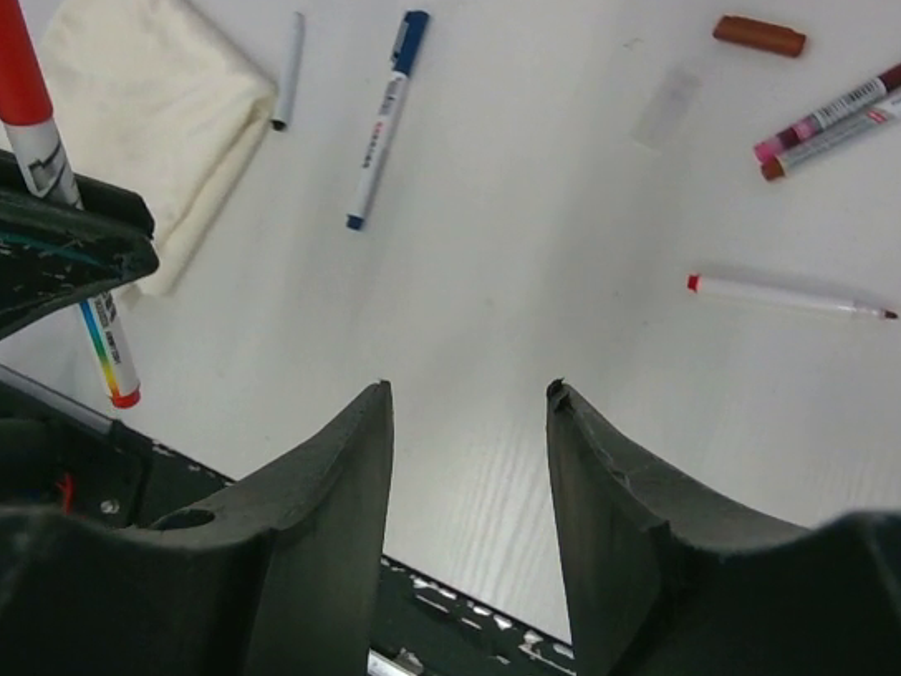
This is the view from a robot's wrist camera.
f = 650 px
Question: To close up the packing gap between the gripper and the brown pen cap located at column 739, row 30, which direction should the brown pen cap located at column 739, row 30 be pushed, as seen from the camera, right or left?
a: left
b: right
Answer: a: left

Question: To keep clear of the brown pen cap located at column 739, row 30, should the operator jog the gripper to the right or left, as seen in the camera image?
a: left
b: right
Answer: a: left

